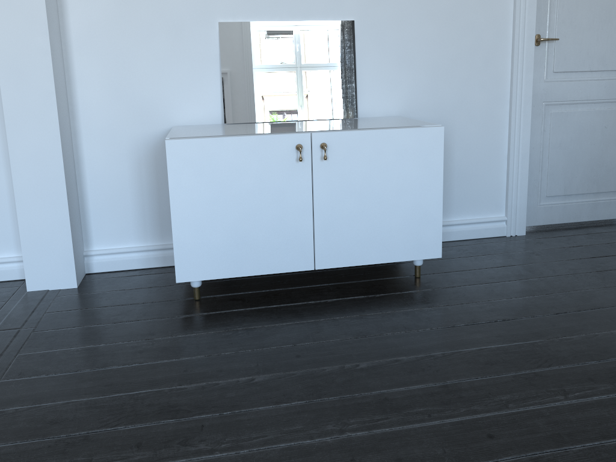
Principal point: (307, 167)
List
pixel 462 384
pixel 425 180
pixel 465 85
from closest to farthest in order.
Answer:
pixel 462 384 → pixel 425 180 → pixel 465 85

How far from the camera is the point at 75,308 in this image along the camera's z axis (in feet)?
7.58

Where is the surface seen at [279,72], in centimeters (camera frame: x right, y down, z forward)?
(-15, -49, 270)

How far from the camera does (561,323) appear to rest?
206cm

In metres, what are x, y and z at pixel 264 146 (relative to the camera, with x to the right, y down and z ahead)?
(-0.18, -0.09, 2.22)

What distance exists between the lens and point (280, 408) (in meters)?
1.58

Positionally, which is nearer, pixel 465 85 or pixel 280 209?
pixel 280 209

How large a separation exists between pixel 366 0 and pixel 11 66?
5.61 feet

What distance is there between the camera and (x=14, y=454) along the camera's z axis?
142 centimetres

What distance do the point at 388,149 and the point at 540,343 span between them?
37.6 inches

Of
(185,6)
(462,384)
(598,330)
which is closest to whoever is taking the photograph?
(462,384)

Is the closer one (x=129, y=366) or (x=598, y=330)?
(x=129, y=366)

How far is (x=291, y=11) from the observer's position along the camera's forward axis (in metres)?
2.69

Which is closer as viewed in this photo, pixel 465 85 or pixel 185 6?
pixel 185 6

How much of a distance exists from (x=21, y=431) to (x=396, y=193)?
5.28 ft

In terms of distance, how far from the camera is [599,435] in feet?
4.70

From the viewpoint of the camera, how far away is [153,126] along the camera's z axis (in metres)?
2.66

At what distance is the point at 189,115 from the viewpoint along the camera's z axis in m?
2.68

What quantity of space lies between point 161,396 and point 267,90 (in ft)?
5.05

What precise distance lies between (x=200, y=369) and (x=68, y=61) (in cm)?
161

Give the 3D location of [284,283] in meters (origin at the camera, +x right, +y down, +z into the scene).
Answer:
(-0.11, 0.55, 2.52)

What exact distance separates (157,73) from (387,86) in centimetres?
119

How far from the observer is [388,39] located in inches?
110
